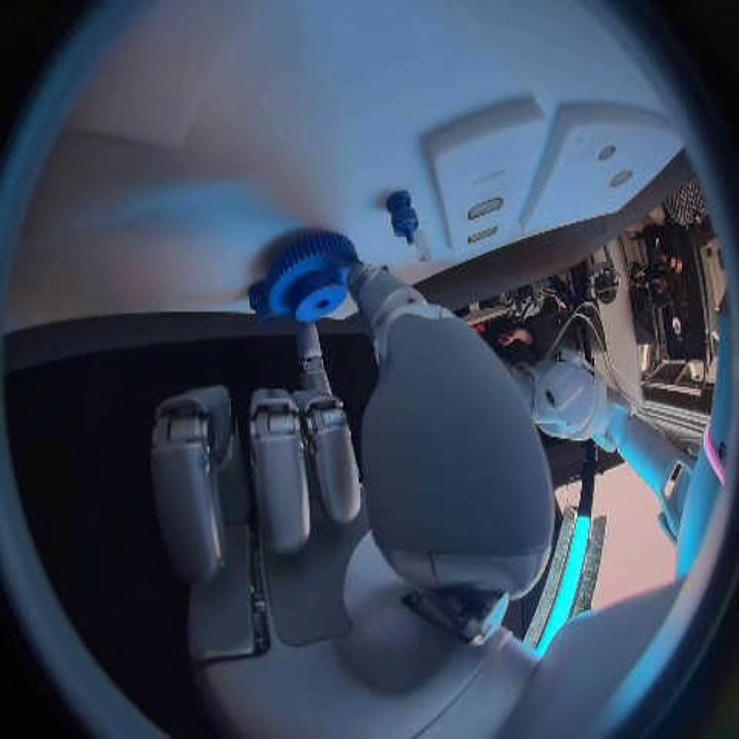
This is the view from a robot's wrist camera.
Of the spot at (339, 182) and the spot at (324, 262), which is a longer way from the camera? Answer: spot at (324, 262)
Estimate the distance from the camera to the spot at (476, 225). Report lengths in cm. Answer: 12.3
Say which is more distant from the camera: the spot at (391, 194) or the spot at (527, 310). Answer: spot at (527, 310)
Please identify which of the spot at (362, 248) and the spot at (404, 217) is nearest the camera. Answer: spot at (404, 217)
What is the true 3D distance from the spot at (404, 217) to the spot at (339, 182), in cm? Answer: 3.6
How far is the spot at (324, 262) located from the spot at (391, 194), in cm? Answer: 4.6
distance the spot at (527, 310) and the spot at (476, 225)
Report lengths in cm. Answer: 129.9
